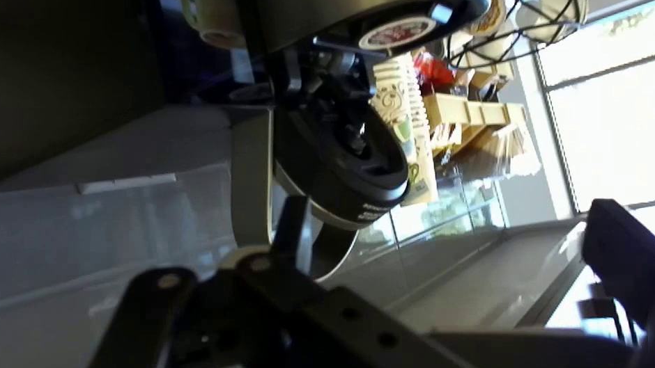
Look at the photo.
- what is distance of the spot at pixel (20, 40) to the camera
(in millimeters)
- 314 mm or so.
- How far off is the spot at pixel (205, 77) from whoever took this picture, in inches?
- The depth is 10.2 in.
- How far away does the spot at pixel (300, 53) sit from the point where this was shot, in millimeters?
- 313 mm, roughly.
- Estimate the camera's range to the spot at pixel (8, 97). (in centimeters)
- It's about 33.5 cm away.
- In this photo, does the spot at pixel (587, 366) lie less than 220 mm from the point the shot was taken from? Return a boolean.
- true
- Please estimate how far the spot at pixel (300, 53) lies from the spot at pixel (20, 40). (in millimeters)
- My estimate is 169 mm.
